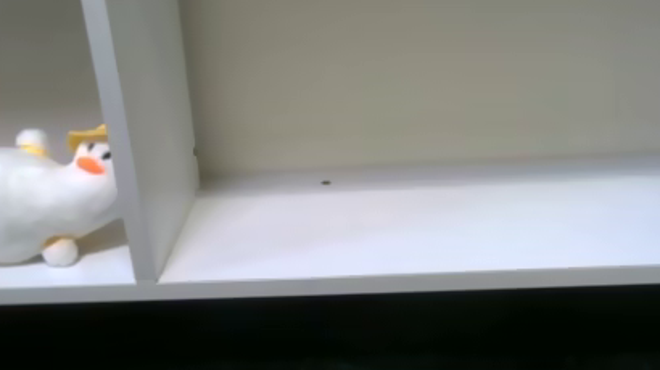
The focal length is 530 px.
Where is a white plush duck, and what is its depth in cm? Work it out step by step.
Position in the image: (36, 201)
Endpoints: (0, 148), (3, 263)
Size in the image = sqrt((3 - 0)^2 + (263 - 148)^2) = 115 px
Physical size: about 7.6 cm
Depth = focal length * physical size / size in the image = 530 * 7.6 / 115 = 35.0 cm
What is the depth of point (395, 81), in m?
0.45
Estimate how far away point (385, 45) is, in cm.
43.6
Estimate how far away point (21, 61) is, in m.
0.43
